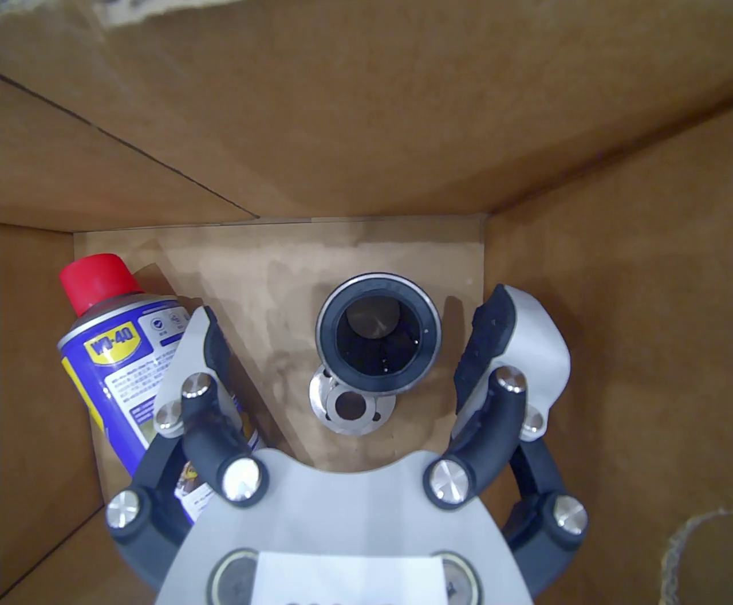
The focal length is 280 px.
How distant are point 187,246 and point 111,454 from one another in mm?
171

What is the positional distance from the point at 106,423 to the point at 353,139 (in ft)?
0.541

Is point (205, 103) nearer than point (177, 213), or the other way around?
point (205, 103)

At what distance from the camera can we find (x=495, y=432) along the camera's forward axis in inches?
2.54

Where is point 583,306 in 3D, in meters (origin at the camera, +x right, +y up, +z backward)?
(0.079, -0.005, -0.092)

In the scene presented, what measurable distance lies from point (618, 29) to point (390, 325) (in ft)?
0.509

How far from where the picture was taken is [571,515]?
59mm

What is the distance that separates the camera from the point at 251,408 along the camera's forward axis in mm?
187

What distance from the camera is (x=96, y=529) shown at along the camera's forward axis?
178 millimetres

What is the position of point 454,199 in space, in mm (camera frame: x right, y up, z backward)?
(48, 46, -133)

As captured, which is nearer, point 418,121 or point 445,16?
point 445,16

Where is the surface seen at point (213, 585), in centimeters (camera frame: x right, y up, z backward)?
(-2.5, -5.2, -4.4)

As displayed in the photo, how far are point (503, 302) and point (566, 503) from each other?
5.6 cm

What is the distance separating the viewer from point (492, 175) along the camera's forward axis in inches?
3.95

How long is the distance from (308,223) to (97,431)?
22.2cm

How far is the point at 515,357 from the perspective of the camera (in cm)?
7.4

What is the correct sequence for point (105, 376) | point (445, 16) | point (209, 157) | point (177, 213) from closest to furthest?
1. point (445, 16)
2. point (209, 157)
3. point (105, 376)
4. point (177, 213)

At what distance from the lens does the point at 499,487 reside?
144mm

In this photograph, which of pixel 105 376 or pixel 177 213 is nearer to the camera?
pixel 105 376

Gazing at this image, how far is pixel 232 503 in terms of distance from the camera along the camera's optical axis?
5.4 cm

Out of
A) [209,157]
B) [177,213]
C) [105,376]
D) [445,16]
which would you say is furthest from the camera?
[177,213]

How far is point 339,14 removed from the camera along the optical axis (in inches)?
1.47

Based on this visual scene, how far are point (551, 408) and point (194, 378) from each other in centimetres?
13.3
